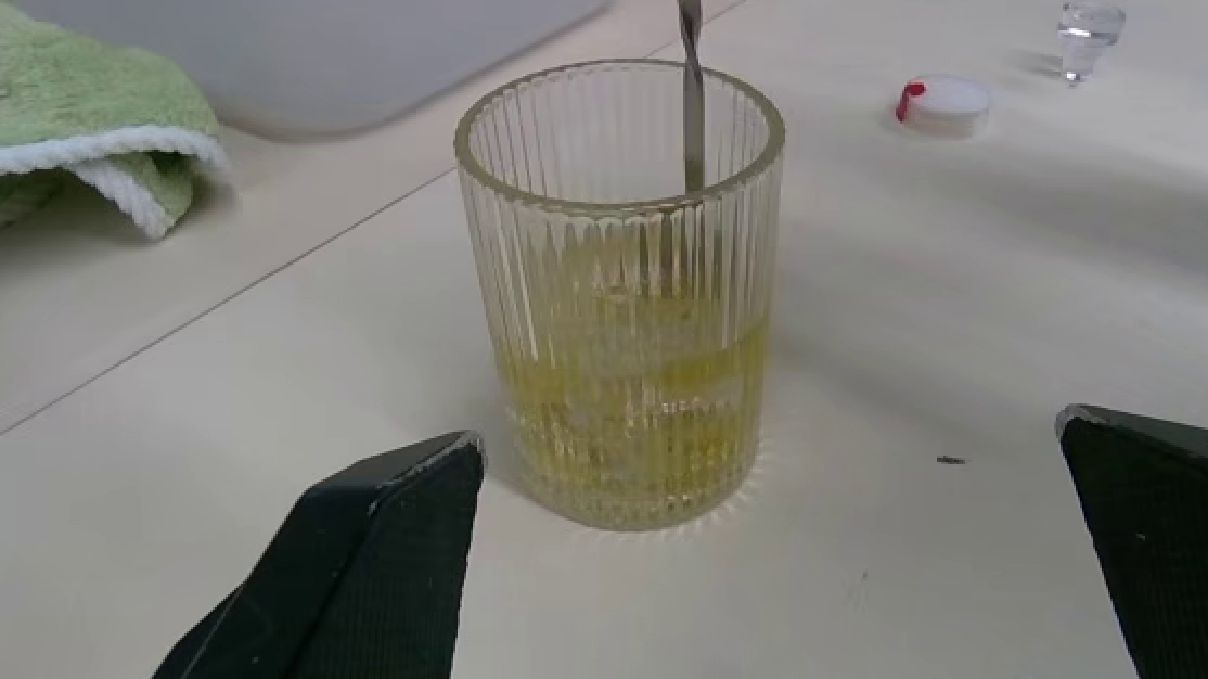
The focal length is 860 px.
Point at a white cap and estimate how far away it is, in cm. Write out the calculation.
Location: (946, 107)
Edge pixels: (896, 106), (990, 106)
Apparent size = 990 - 896 = 94 px
True size ≈ 4.0 cm
Distance from the camera = focal length × true size / apparent size = 860 × 4.0 / 94 = 36.6 cm
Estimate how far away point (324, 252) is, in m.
0.308
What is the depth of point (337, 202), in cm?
33.3
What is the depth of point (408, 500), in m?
0.079
